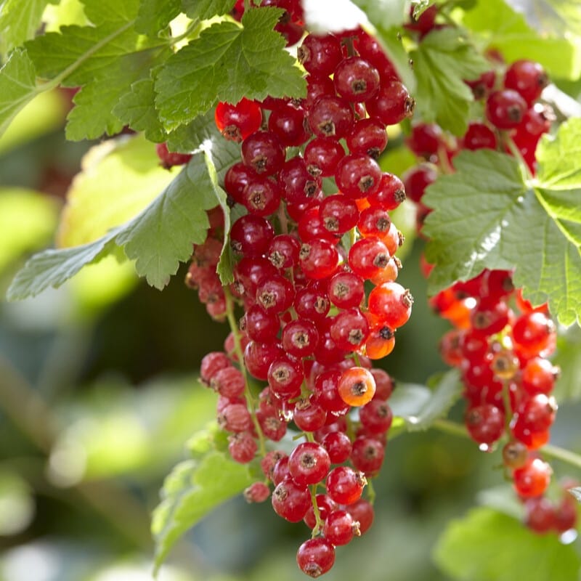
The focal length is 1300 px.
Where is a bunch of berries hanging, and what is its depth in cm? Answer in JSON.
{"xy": [494, 303], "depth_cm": 30.6}
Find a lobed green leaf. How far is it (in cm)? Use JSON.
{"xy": [148, 226], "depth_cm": 26.8}
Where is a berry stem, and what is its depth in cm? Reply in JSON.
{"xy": [242, 370], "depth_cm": 27.3}
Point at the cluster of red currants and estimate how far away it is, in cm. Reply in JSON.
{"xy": [313, 285], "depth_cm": 25.7}
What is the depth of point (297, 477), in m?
0.250
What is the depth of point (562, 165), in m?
0.294
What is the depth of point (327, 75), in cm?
25.5
